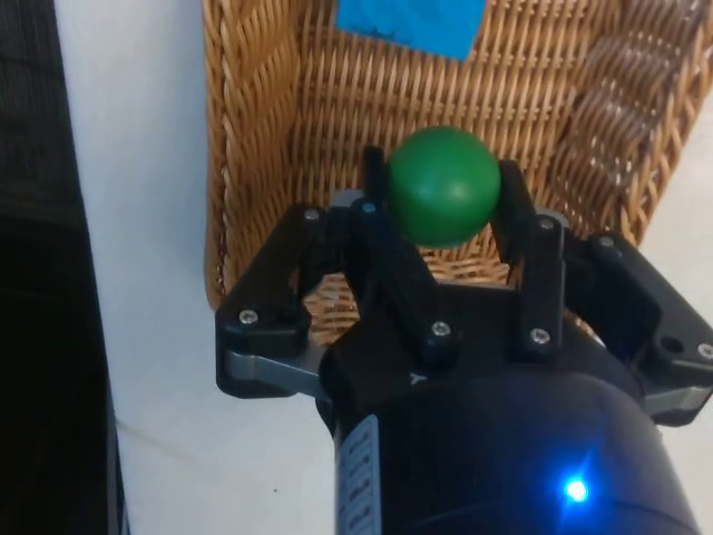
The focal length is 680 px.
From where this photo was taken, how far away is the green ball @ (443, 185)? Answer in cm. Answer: 19.7 cm
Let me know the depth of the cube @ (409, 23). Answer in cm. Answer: 23.8 cm
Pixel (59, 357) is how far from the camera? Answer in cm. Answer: 109.8 cm
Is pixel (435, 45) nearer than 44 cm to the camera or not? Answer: yes
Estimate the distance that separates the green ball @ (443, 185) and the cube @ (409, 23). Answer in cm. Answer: 7.5 cm
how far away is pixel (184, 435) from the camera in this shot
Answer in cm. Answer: 50.2 cm
